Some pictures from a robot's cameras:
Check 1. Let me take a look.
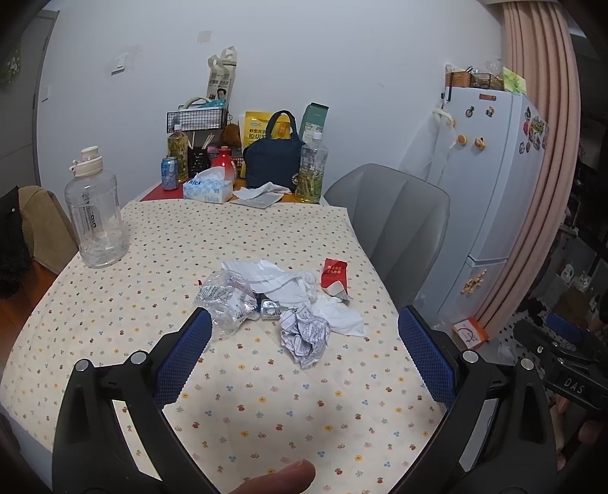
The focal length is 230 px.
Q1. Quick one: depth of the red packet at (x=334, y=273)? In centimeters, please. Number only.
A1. 43.2

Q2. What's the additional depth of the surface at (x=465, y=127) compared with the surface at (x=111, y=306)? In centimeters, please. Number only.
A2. 60.7

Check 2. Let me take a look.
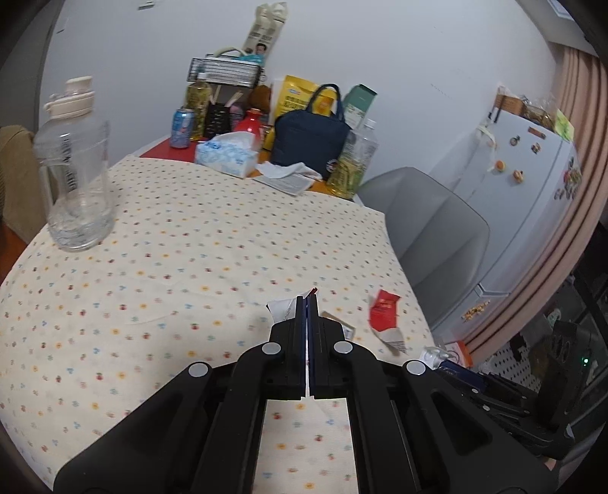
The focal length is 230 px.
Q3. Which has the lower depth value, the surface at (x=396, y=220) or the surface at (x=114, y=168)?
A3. surface at (x=114, y=168)

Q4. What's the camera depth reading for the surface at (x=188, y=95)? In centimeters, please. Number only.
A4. 56.0

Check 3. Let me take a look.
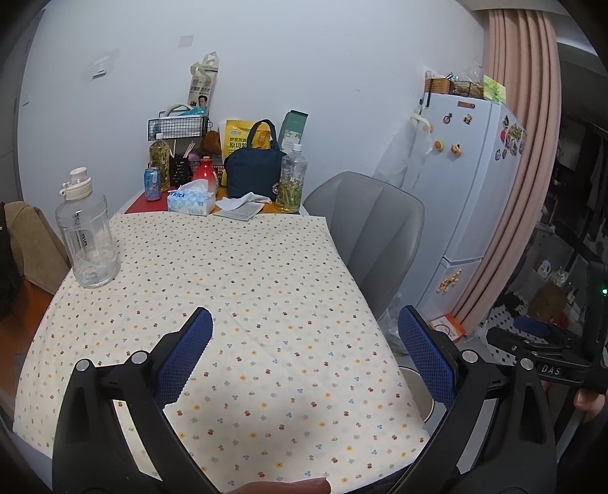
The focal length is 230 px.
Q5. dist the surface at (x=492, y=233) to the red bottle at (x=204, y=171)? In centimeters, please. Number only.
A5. 157.1

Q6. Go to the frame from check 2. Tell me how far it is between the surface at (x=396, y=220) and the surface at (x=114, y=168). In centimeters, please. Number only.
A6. 81.3

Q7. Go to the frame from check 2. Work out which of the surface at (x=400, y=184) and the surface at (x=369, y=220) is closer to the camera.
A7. surface at (x=369, y=220)

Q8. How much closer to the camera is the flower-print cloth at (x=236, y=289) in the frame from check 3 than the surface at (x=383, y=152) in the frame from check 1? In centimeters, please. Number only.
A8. 71.9

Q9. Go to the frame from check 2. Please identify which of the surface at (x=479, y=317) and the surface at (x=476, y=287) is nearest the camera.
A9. surface at (x=476, y=287)

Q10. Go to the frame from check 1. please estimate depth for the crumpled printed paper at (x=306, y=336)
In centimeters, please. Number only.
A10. 25.8

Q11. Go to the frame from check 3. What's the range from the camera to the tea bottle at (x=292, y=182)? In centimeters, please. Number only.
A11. 74.9

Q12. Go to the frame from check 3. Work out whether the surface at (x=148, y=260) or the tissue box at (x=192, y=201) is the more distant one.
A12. tissue box at (x=192, y=201)

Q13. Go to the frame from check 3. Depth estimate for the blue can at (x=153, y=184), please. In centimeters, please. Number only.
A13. 67.4

